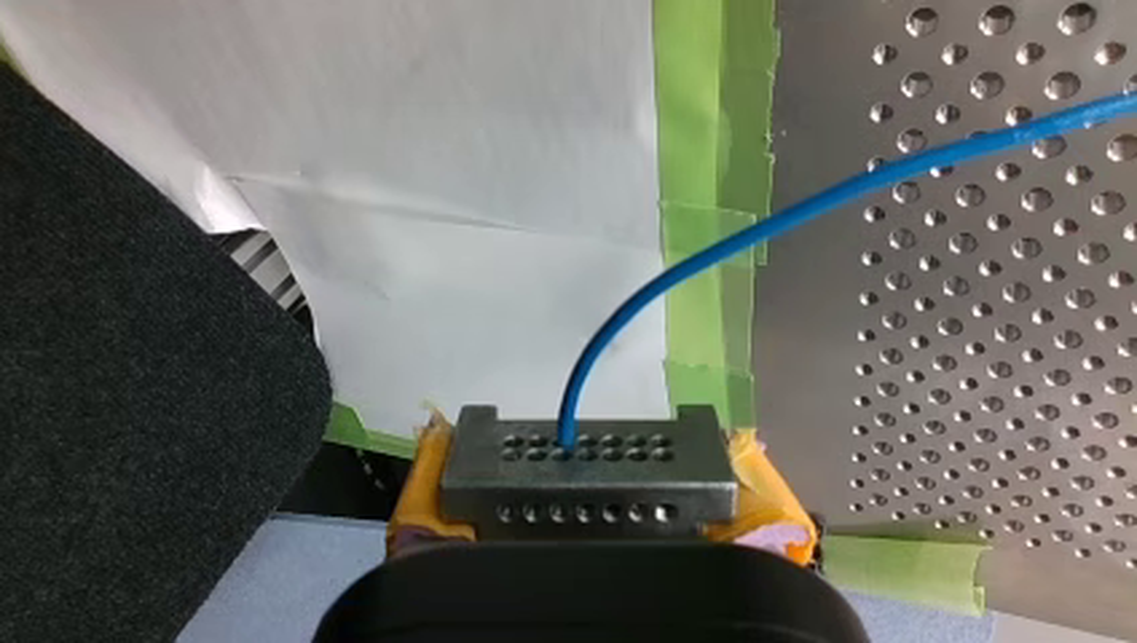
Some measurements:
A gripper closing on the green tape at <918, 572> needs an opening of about 33 millimeters.
